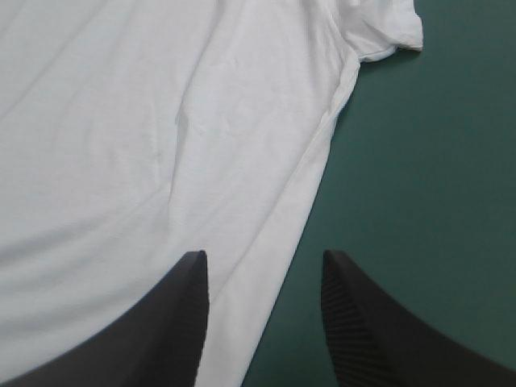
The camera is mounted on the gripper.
TCP advance needed to reach the T-shirt at <121, 121>: 0.243 m
the T-shirt at <121, 121> left or right of hand: left
